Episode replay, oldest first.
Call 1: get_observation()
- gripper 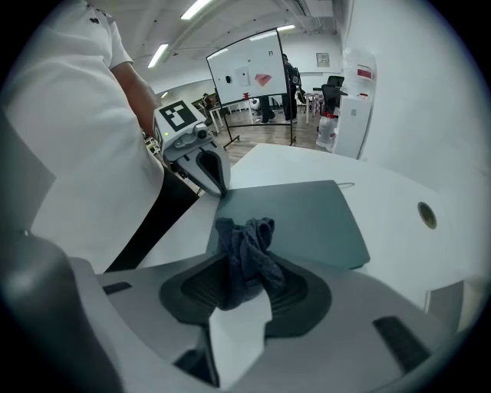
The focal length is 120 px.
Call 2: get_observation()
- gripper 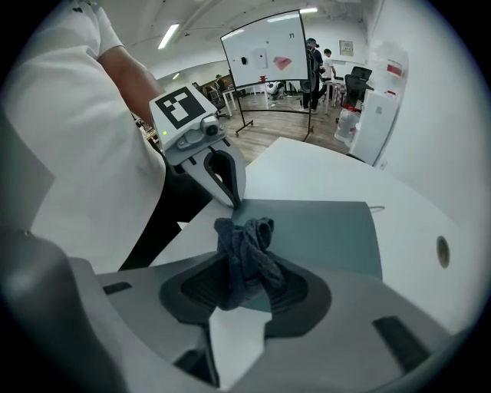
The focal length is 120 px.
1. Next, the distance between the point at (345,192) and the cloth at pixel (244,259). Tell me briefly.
About 20.1 cm apart.
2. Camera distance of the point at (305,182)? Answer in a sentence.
That's 19.8 cm.
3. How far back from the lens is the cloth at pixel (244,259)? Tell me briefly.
Depth: 8.6 cm.
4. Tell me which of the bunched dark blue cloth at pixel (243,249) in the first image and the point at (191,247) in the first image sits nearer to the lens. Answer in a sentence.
That would be the bunched dark blue cloth at pixel (243,249) in the first image.
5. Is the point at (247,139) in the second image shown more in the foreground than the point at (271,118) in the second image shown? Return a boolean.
true
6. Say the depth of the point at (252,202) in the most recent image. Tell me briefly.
About 19.0 cm.
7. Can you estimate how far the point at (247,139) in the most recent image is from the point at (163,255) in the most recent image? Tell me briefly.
Estimated: 201.3 cm.
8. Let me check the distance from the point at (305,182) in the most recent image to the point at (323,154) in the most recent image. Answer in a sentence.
It comes to 10.5 cm.
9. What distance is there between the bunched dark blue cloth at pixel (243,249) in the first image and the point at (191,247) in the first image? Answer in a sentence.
They're about 12.4 cm apart.
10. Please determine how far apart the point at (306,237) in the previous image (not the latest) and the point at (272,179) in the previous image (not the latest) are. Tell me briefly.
Approximately 13.3 cm.
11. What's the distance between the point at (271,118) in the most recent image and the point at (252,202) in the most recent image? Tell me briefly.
Somewhere around 267.3 cm.
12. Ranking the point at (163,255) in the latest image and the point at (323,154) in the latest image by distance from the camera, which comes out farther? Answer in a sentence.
The point at (323,154) in the latest image is the farther one.
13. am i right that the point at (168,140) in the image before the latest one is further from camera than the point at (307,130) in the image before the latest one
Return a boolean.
false
